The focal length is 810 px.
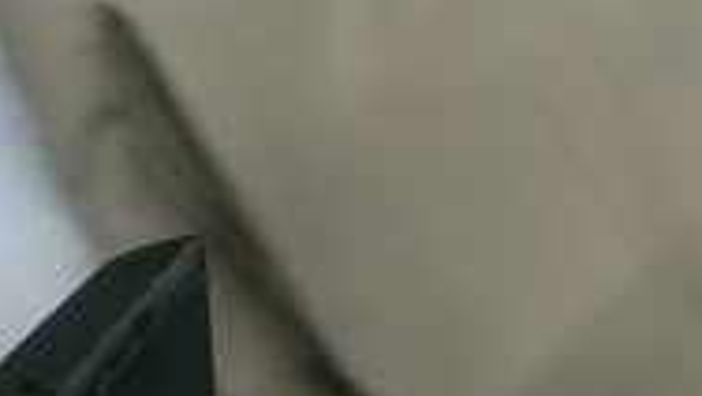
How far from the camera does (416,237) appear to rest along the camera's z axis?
0.140 metres

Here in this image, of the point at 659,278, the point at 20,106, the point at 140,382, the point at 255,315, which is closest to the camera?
the point at 140,382

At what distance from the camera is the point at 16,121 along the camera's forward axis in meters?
0.158

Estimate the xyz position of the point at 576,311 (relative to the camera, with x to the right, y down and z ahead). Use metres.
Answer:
(0.038, 0.019, 0.133)

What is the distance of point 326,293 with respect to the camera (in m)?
0.126

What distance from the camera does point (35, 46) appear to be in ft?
0.481

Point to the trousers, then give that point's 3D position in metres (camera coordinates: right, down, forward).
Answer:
(573,218), at (0.041, 0.004, 0.144)

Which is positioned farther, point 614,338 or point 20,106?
point 20,106

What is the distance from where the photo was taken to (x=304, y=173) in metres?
0.140

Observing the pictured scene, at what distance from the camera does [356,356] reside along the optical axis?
0.124 m

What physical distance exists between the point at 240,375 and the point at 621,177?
79 mm

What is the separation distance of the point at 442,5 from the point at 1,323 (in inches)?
4.07

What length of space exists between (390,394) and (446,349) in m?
0.012

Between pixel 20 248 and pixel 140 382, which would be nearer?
pixel 140 382

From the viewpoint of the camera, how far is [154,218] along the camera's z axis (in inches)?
5.10

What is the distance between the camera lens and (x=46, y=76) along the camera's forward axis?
0.144 metres

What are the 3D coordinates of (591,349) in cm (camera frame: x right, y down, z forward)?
(4.0, 2.5, 13.0)

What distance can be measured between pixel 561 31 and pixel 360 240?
0.227ft
